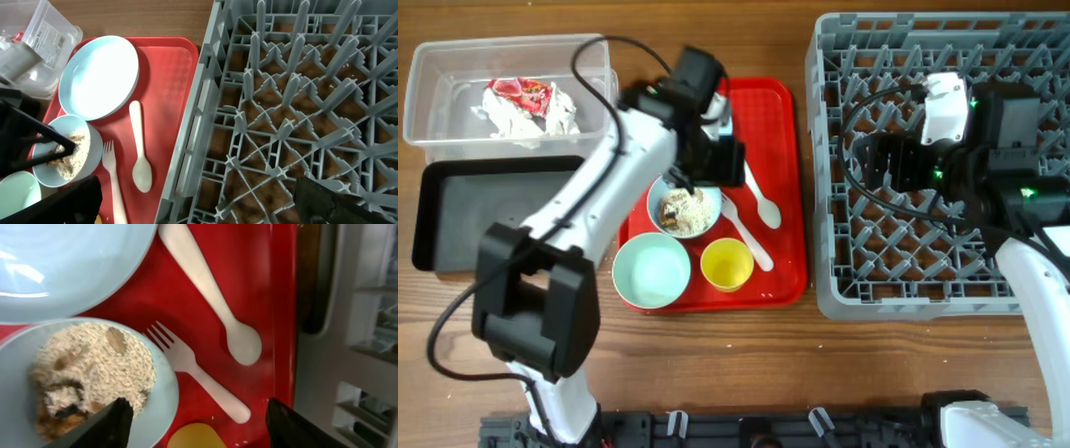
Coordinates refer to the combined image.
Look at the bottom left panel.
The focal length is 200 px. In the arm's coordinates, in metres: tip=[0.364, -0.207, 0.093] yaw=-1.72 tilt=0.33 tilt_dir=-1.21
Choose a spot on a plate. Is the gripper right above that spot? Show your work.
Plate: pixel (68, 261)
Where the gripper would land: (169, 345)
Offset right in the picture ~ -0.068 m
Offset up in the picture ~ 0.069 m
Picture right, in the arm's axes = (cos(yaw), sin(yaw)) = (cos(-1.72), sin(-1.72)) = (-0.149, -0.989)
Picture up, in the arm's axes = (-sin(yaw), cos(yaw)) = (0.989, -0.149)
Move = offset right * picture right + offset up * picture up = -0.068 * (-0.149, -0.989) + 0.069 * (0.989, -0.149) = (0.078, 0.057) m
Target = tip + move = (0.364, -0.207) + (0.078, 0.057) = (0.442, -0.150) m
Distance to move = sqrt(0.078**2 + 0.057**2) = 0.097 m
Lined up (within 0.02 m)? 0.097 >= 0.02, so no
